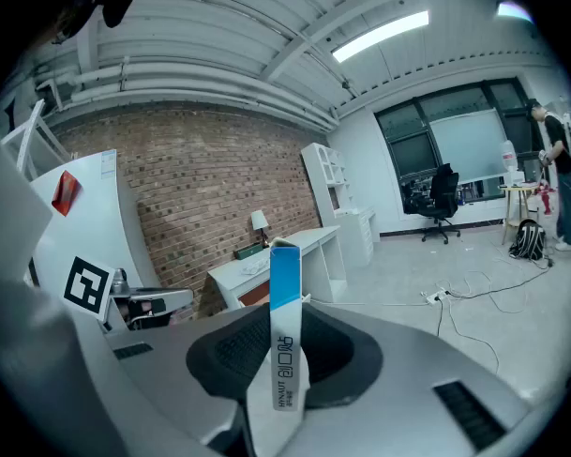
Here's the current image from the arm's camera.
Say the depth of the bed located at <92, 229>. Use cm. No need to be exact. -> Not found
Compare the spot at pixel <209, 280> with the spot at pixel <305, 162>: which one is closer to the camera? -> spot at pixel <209, 280>
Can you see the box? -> Yes
